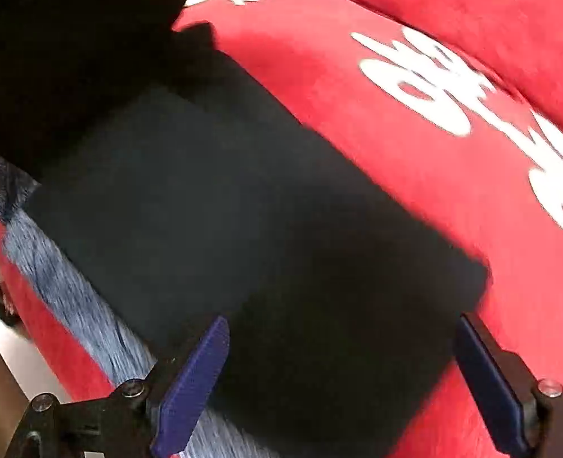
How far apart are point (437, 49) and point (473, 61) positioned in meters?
0.052

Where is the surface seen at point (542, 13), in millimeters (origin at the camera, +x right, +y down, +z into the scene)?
(294, -261, 260)

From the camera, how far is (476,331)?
0.305ft

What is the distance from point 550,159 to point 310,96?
27.6 cm

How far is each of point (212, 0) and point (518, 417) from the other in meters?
0.513

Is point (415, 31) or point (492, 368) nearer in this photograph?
point (492, 368)

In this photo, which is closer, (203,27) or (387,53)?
(203,27)

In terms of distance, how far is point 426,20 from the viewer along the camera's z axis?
0.386m

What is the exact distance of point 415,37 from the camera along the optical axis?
1.278ft

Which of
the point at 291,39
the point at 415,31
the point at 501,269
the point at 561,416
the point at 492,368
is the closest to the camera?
the point at 561,416

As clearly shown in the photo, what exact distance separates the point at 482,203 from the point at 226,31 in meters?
0.314

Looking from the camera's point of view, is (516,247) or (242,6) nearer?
(516,247)

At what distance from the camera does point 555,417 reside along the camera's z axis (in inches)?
1.98

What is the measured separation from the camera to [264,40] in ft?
1.078

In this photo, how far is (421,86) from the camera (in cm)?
31.6

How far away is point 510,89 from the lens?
0.357m

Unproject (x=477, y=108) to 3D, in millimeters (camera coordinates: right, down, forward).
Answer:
(207, -132, 314)

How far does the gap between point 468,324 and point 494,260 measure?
146 millimetres

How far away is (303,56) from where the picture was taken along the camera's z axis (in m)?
0.319

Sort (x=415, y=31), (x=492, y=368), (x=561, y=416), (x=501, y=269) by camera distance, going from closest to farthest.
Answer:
(x=561, y=416)
(x=492, y=368)
(x=501, y=269)
(x=415, y=31)

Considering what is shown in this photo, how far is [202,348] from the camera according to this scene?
0.324ft

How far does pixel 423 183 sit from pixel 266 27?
0.255 metres

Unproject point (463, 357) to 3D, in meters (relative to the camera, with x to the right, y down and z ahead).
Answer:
(0.059, 0.044, 0.098)
